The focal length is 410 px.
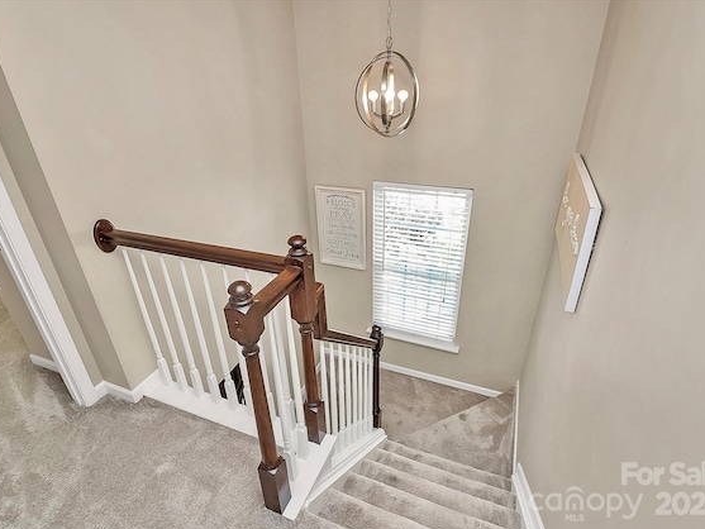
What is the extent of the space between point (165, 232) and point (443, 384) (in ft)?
10.7

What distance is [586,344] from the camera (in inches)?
68.9

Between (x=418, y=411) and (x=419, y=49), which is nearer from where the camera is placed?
(x=419, y=49)

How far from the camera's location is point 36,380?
229cm

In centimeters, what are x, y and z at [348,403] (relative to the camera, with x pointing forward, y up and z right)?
(268, -92, -3)

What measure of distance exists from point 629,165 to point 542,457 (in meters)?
1.58

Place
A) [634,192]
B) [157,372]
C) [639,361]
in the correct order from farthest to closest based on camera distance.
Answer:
[157,372], [634,192], [639,361]

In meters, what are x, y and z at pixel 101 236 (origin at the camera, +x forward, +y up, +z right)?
(1.82, 0.13, -1.13)

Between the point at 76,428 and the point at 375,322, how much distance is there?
2876 mm

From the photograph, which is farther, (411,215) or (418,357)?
(418,357)

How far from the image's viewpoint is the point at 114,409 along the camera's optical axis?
211 cm

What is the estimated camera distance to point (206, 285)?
1.81 metres

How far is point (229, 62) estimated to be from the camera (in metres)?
2.62

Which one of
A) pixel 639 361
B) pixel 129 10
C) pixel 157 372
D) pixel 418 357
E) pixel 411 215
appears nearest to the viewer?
pixel 639 361

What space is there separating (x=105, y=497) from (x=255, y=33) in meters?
2.83

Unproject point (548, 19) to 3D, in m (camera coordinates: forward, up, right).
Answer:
(2.65, 1.58, 1.26)

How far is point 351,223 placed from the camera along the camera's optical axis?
3866mm

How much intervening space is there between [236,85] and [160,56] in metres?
0.67

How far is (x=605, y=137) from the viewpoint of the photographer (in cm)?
205

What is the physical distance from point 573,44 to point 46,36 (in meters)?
2.87

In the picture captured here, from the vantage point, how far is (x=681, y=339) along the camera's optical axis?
100cm

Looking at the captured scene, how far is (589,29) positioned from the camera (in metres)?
2.58

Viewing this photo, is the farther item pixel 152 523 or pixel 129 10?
pixel 129 10
